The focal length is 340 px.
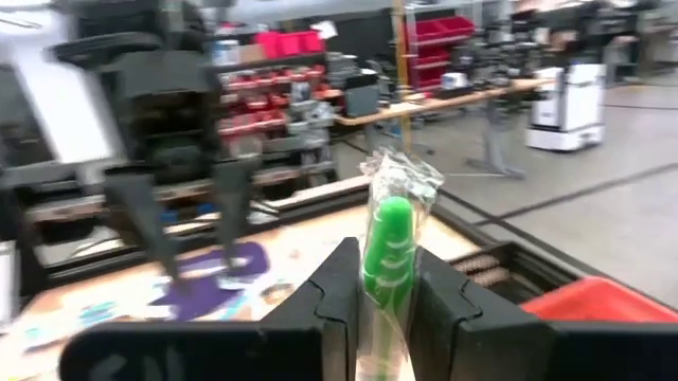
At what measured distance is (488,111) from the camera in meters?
3.025

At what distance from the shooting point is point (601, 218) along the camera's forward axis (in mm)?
2157

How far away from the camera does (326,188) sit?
0.863m

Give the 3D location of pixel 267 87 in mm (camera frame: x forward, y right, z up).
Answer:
(2222, -471, 684)

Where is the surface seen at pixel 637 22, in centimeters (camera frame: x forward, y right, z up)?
(435.1, 377.5, 216.9)

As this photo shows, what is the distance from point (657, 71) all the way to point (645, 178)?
10.390 feet

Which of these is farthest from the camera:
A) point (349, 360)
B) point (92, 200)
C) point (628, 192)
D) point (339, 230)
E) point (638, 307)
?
point (628, 192)

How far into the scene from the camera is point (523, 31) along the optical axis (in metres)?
4.016

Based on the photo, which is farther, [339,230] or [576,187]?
[576,187]

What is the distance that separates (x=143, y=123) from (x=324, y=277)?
0.200 m

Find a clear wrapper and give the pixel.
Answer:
[391, 243]

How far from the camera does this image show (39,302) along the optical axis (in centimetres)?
58.2

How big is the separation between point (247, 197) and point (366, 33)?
5055mm

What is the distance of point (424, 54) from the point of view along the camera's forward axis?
4.893 m

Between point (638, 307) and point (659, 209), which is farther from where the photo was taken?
point (659, 209)

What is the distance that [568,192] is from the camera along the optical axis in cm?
254.8

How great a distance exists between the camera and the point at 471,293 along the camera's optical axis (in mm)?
68

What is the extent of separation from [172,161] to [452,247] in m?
0.449
